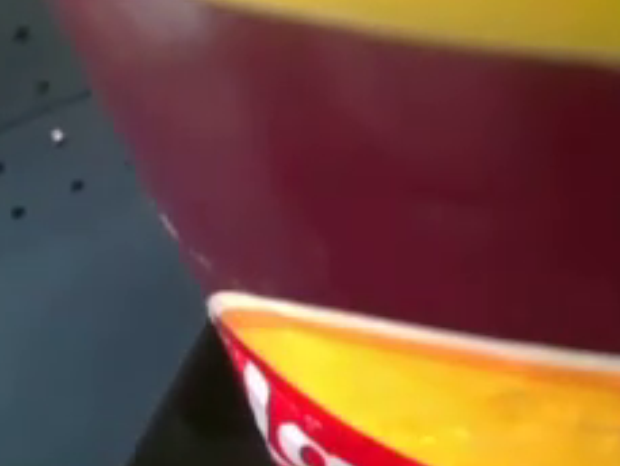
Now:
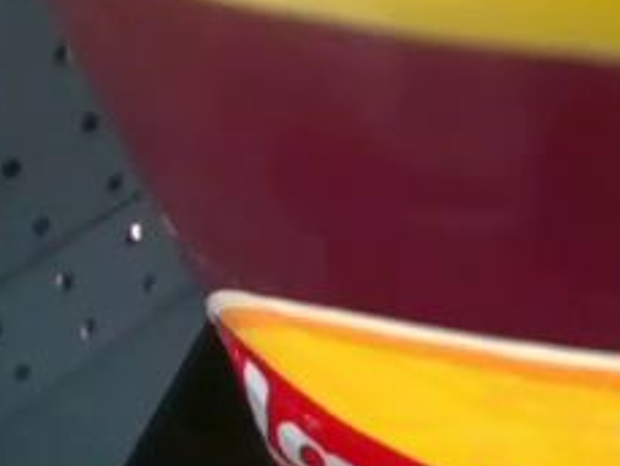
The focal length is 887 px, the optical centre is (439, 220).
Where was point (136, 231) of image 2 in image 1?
hidden
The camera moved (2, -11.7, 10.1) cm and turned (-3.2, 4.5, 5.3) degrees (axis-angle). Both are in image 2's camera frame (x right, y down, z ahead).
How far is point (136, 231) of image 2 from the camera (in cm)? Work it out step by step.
In image 1: hidden, so can't triangulate
Estimated depth ≈ 29.1 cm
